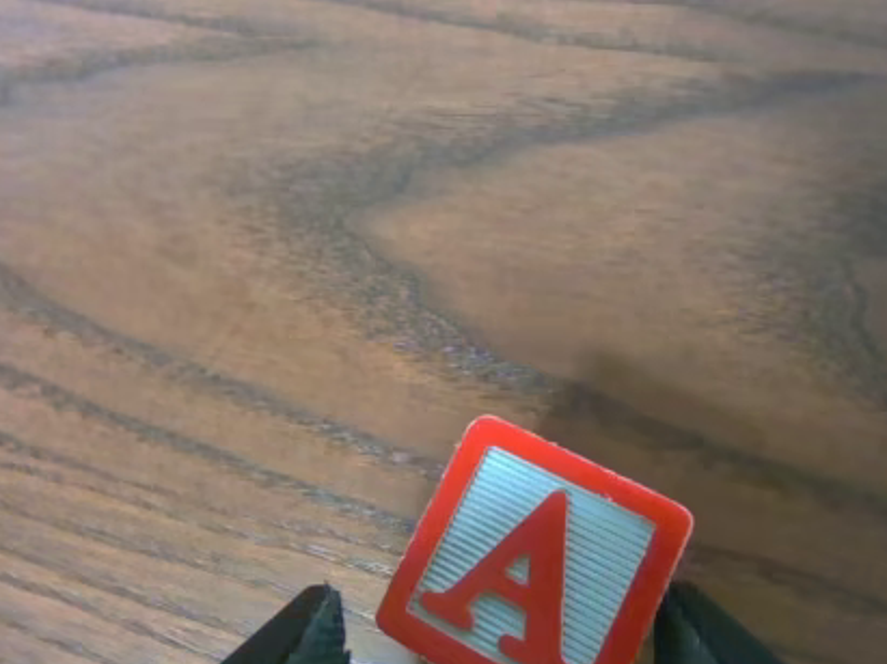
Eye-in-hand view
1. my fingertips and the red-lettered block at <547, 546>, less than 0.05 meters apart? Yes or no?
yes
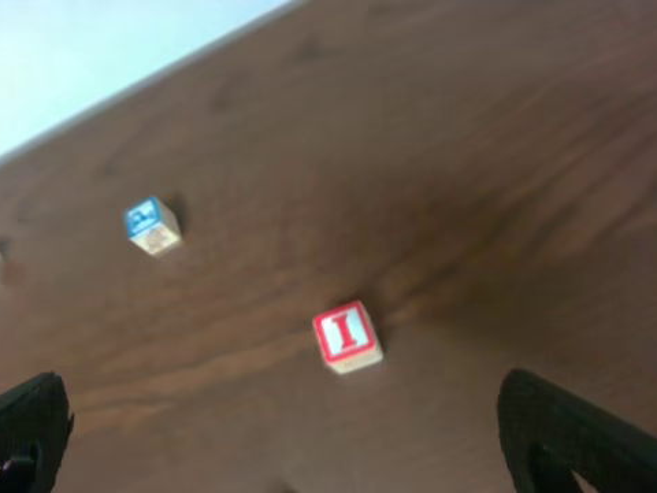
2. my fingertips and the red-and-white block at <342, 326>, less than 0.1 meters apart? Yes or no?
no
